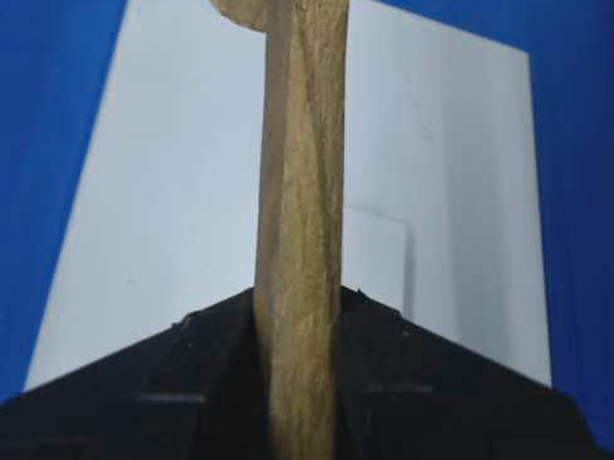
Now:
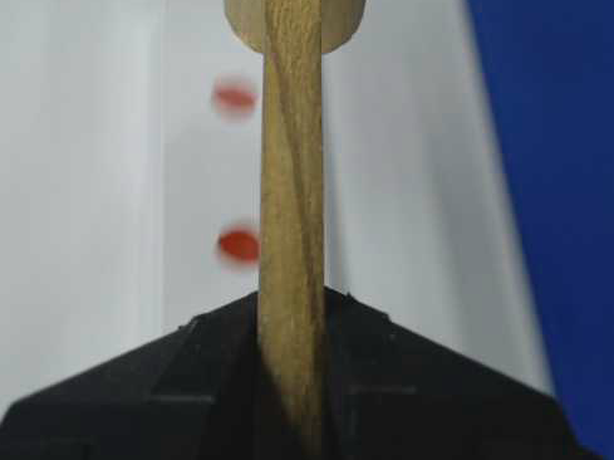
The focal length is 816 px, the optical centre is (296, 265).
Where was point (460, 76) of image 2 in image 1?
[531, 315]
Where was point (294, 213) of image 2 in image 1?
moved
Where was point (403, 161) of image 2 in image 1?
hidden
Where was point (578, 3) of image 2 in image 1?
out of view
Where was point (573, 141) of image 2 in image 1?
out of view
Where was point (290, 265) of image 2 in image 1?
moved
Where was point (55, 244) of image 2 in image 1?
hidden
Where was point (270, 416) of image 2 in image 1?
moved
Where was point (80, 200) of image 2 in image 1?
hidden
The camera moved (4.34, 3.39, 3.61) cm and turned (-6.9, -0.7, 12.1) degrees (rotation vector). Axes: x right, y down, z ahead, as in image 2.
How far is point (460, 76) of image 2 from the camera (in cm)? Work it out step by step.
Same point in image 1: (531, 315)
Lens distortion: small
Without the rotation = (531, 315) rotated by (6.9, 0.7, -12.1) degrees = (538, 165)
Disparity in y = 165 - 76 = 89 px
Pixels from centre = 165 - 265 = -100 px
Depth = (focal length * move down - pixels from centre * move ahead) / disparity = (816 * 3.39 - (-100) * 3.61) / 89 = (2766.24 - (-361)) / 89 = 3127.24 / 89 = 35.1 cm
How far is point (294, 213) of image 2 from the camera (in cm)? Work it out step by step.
Same point in image 1: it moved, so can't triangulate
Depth by eye: about 12.6 cm
